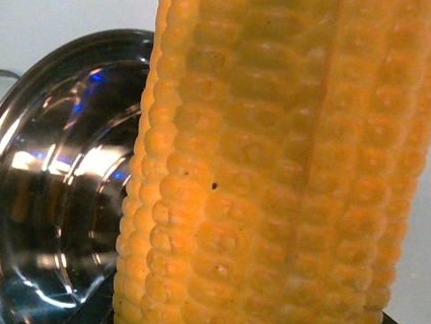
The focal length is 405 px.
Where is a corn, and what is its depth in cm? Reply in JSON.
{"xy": [272, 193], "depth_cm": 5.9}
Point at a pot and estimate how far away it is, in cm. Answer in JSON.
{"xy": [39, 211], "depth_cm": 35.3}
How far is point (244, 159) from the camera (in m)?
0.060
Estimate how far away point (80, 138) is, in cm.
35.4
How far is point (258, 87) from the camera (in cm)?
5.9
